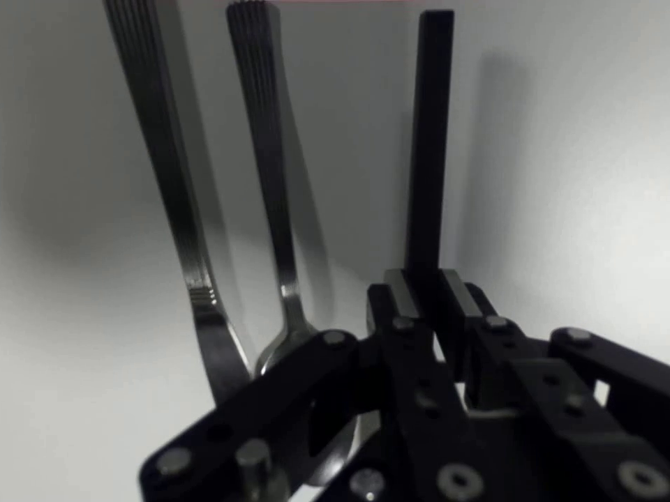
**Question:** Straight-line distance, the dark-handled utensil at [430, 139] to the spoon at [270, 160]?
**Answer:** about 5.6 cm

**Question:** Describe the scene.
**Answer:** A black robotic gripper reaches in from the bottom of the view, around a straight black item. To its left, two metal utensils, one of them a spoon, lie on a plain pale surface. The lighting is dim and soft shadows fall beside the items.

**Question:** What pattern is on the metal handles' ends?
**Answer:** They have lengthwise ridges or grooves.

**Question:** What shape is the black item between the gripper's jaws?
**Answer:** Long, straight and narrow

**Question:** distance camera the spoon at [270, 160]
**Answer:** about 17.1 cm

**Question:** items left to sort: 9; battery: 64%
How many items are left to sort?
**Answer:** 9 items

